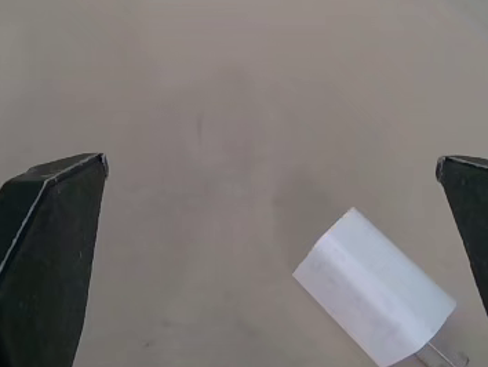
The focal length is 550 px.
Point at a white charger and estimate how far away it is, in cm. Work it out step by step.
Location: (375, 289)
Opposite edges: (320, 237), (427, 343)
Size in pixels = sqrt((427 - 320)**2 + (343 - 237)**2) = 151 px
Actual size ~ 5.0 cm
Distance from the camera = focal length * actual size / size in pixels = 550 * 5.0 / 151 = 18.2 cm
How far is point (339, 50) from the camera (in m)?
0.29
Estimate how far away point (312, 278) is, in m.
0.21
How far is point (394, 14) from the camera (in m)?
0.32
